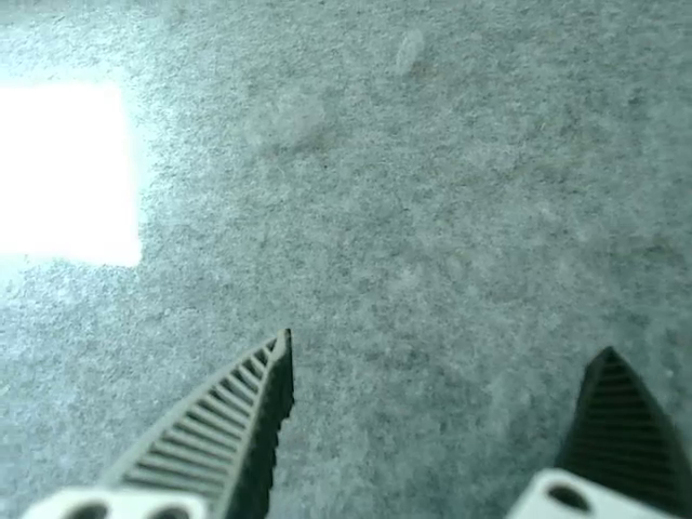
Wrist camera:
**Question:** How far do you reckon the point at (x=205, y=278) is from the point at (x=502, y=57), in cm?
**Answer:** 17.8

**Question:** Give the depth of the point at (x=205, y=278) relative to the camera. Measure in cm.
**Answer:** 21.6

**Question:** How far from the camera would you say the point at (x=502, y=57) is, in cm?
**Answer:** 24.2

**Question:** How much distance lies between the point at (x=327, y=181) and the point at (x=158, y=185), point to point, in cm?
**Answer:** 8.9

**Question:** Camera-to-point at (x=334, y=277) range, in cm?
**Answer:** 20.2

